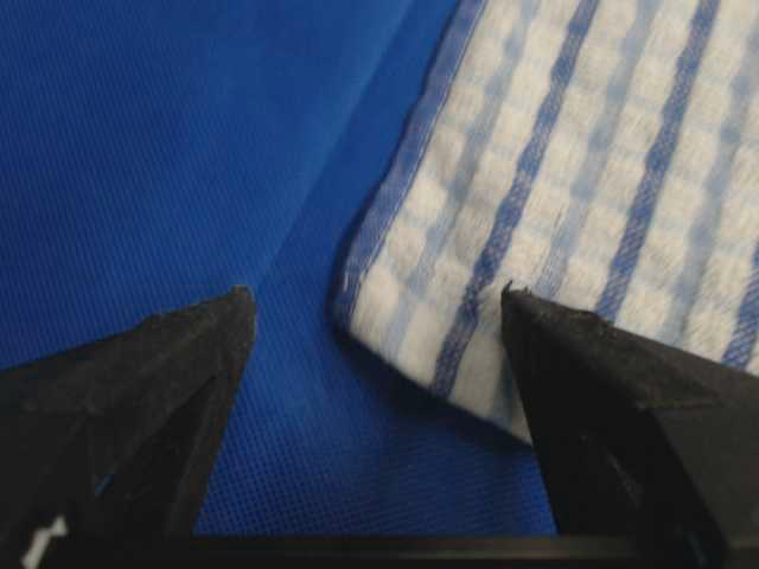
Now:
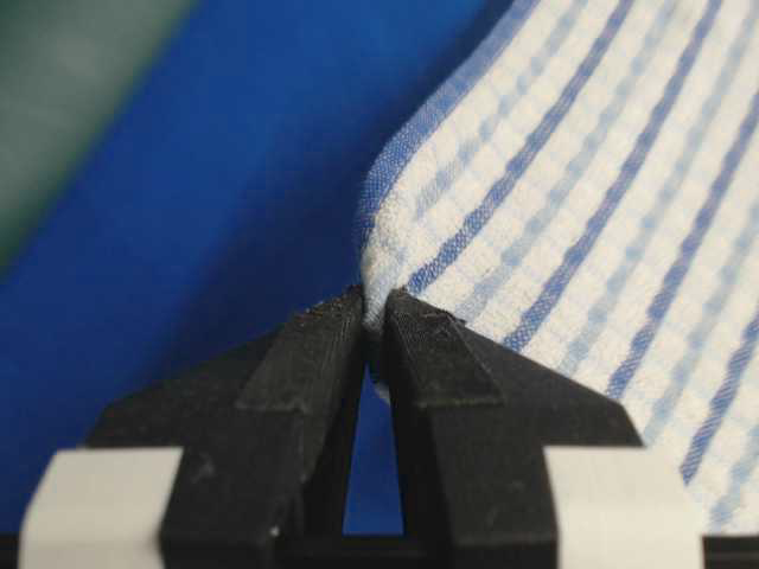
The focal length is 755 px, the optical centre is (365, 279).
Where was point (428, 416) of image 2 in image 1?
on the gripper
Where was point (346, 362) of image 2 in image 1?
on the gripper
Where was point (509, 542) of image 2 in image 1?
on the gripper
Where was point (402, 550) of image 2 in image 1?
on the gripper
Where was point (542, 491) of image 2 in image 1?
on the gripper
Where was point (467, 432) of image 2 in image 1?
on the gripper
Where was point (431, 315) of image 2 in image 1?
on the gripper
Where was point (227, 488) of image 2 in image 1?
on the gripper
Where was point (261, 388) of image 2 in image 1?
on the gripper
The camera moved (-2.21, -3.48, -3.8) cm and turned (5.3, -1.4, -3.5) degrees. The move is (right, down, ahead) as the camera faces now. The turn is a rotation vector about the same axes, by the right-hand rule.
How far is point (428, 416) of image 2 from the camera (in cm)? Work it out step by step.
Same point in image 1: it moves with the camera, so can't triangulate
Depth by eye ~ 9.1 cm
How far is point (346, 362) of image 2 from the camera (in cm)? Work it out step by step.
Same point in image 1: it moves with the camera, so can't triangulate
Depth by eye ~ 12.6 cm
